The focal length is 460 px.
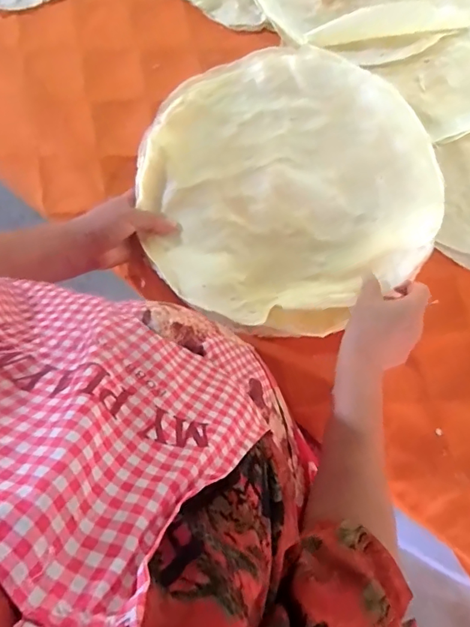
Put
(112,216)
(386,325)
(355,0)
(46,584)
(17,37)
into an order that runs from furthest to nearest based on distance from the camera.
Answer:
(17,37) → (355,0) → (112,216) → (386,325) → (46,584)

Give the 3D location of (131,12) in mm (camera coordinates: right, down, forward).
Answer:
(-153, -454, 678)

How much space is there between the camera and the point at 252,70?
0.609 meters

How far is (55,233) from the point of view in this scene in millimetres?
516

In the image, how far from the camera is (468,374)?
1.775 ft

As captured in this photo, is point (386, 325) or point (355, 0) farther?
point (355, 0)

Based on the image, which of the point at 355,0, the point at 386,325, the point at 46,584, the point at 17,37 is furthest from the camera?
the point at 17,37

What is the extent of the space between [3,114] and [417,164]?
57.9 cm

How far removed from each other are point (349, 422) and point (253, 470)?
164mm

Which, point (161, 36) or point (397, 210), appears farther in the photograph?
point (161, 36)

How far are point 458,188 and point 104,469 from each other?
55.2 cm

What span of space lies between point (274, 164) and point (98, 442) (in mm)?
466

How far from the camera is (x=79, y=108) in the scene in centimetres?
64.8

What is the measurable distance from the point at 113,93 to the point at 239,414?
558 millimetres

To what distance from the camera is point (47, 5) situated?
69.7 cm

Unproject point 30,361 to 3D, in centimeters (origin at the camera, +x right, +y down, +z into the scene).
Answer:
(-10.7, 2.3, 26.3)

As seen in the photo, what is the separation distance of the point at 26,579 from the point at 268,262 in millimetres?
447

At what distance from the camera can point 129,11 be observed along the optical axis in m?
0.679

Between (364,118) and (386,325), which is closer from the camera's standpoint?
(386,325)

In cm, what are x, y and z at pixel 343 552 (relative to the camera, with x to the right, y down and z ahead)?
(7.8, 16.5, 33.2)

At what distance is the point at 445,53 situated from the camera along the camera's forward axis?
0.596 meters

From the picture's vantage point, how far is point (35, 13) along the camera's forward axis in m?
0.705

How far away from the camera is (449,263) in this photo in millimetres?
558
